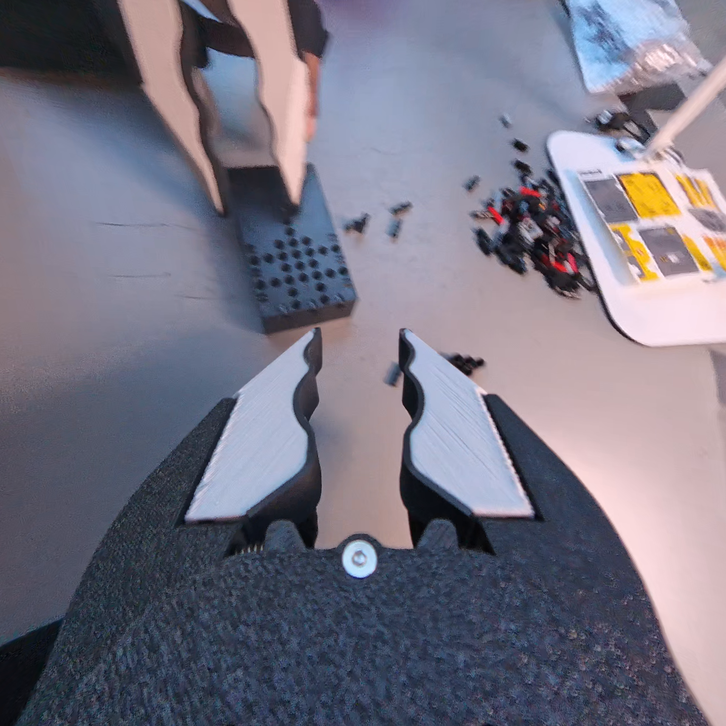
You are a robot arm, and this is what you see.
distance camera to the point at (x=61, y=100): 21 centimeters.
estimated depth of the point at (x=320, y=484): 8 centimeters.
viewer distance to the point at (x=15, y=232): 18 centimeters.
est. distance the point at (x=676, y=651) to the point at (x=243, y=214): 36 centimeters.
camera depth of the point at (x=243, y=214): 18 centimeters.
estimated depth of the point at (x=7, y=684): 11 centimeters.
